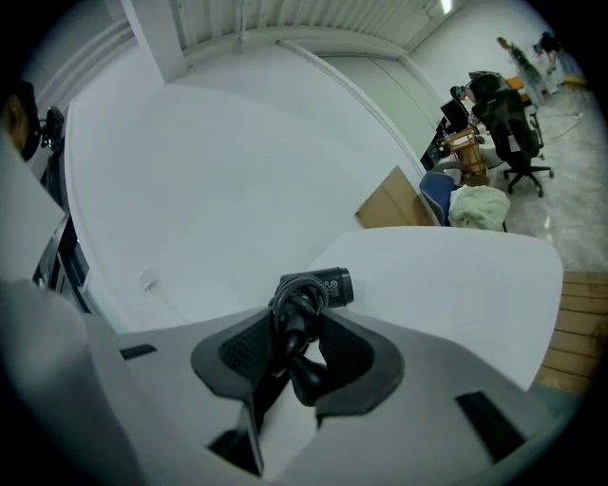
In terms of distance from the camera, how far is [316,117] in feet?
2.53

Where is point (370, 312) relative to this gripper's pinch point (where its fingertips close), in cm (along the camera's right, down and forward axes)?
(11.3, 6.2, 9.2)

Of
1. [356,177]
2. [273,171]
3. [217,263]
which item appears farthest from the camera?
[356,177]

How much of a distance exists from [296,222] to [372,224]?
1.525 ft

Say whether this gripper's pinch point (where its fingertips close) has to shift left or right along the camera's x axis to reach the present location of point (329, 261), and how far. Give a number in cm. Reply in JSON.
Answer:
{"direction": "right", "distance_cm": 9.7}

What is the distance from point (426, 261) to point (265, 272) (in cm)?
62.8

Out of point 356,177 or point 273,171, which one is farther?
point 356,177

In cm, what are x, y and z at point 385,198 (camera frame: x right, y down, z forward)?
(54.9, -26.9, 85.8)

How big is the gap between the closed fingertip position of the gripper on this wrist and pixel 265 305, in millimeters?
648

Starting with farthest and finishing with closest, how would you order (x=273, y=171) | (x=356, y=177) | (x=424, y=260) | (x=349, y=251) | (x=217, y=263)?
(x=356, y=177)
(x=273, y=171)
(x=217, y=263)
(x=349, y=251)
(x=424, y=260)

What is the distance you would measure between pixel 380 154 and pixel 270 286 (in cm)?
115.4

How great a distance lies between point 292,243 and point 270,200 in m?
0.24

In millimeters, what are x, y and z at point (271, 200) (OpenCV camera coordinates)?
(-154, -191, 688)

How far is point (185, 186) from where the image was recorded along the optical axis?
574 millimetres

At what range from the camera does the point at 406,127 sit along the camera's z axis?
134.2cm

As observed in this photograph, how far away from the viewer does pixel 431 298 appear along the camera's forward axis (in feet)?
0.46

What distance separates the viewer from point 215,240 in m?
0.61

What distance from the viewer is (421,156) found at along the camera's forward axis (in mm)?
1389

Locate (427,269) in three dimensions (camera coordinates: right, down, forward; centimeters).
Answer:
(18.9, 4.6, 17.6)

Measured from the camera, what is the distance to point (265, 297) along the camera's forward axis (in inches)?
26.29

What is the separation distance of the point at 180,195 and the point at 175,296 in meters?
0.51

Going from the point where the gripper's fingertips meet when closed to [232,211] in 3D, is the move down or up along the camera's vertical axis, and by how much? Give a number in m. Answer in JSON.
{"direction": "up", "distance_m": 0.187}

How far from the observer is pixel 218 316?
60.4cm

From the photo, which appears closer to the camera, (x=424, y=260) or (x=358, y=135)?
(x=424, y=260)

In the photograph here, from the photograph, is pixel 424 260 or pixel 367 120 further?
pixel 367 120

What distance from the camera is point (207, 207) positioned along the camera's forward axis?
1.990ft

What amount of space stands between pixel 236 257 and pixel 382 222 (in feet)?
2.83
